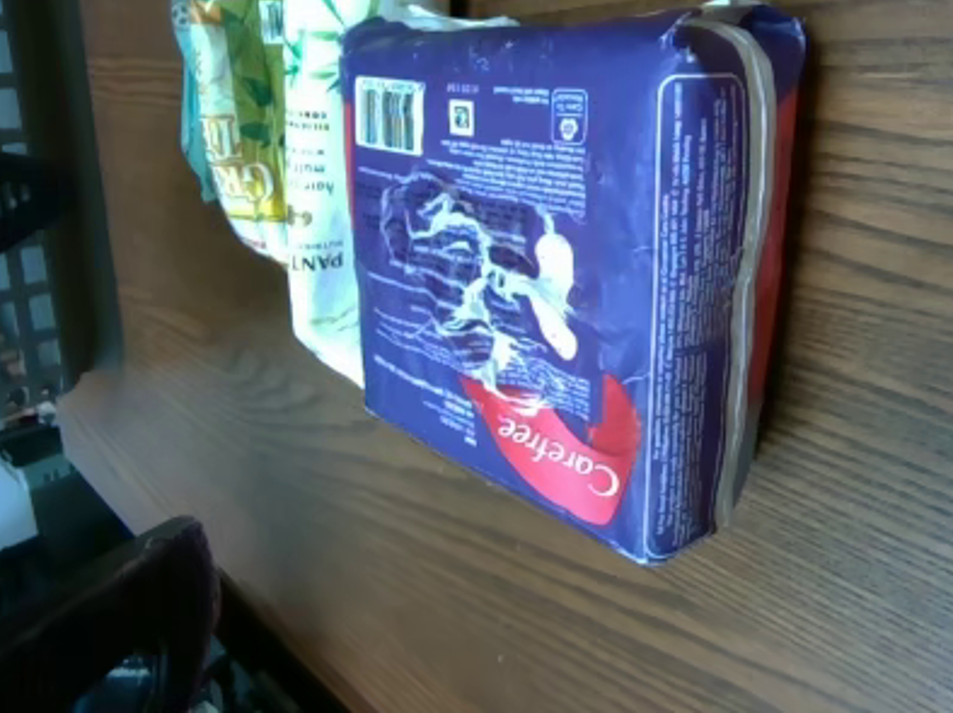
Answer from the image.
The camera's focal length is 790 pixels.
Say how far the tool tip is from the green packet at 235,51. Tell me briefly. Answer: 26 centimetres from the fingertips.
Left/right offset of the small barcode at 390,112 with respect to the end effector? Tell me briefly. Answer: Estimate: 5 centimetres to the left.
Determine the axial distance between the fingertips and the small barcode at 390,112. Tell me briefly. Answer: Looks like 13 centimetres.
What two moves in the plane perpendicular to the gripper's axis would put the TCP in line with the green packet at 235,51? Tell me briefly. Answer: Go 13 centimetres to the left and 3 centimetres up.
